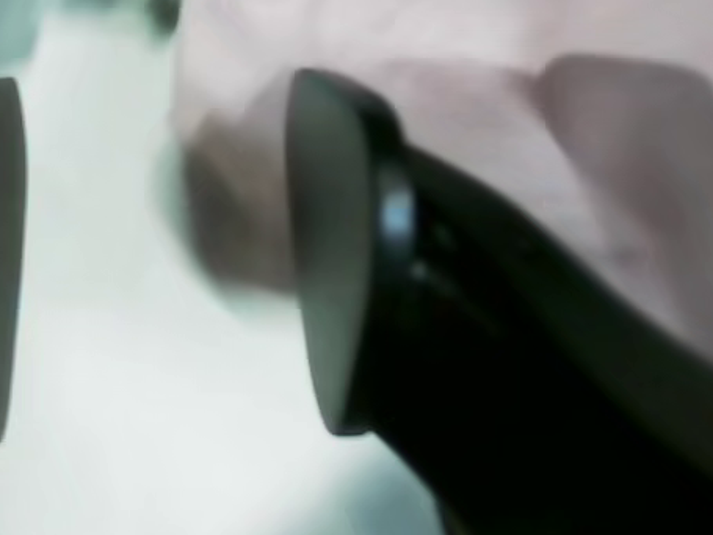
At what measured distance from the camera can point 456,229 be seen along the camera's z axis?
8.5 centimetres

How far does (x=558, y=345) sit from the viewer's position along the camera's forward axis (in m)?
0.072

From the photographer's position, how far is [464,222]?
0.280 ft

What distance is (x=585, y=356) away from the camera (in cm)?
7.1

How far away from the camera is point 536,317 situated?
0.075 m
